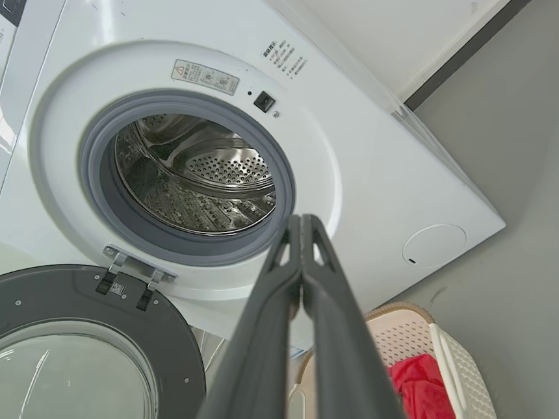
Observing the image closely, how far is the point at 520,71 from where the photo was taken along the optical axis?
2.339 feet

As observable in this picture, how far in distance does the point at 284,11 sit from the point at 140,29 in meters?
0.17

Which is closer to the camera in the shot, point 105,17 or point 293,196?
point 105,17

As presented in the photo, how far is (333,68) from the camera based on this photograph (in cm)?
38.0

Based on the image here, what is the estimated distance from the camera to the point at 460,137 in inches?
30.47

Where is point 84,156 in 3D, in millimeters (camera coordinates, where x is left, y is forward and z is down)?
(293, 491, -79)

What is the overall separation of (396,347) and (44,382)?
56.3 cm

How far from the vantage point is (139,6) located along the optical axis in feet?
1.15

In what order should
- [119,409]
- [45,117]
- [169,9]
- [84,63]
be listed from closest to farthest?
[169,9] < [84,63] < [45,117] < [119,409]

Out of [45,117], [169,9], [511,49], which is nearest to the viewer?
[169,9]

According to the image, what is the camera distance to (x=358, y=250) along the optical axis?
0.57m

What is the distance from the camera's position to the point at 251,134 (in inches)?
18.00

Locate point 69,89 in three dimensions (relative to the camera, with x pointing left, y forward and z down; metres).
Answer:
(0.274, 0.424, -0.156)

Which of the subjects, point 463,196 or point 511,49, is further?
point 511,49

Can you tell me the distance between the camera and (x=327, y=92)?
15.68 inches

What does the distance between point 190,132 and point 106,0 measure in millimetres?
504

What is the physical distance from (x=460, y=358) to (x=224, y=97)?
473 millimetres

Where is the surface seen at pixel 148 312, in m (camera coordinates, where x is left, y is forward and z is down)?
(0.237, 0.593, 0.187)

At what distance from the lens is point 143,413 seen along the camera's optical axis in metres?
0.54

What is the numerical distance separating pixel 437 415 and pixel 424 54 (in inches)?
34.88

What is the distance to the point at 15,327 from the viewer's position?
486 millimetres

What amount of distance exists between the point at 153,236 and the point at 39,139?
0.24 meters
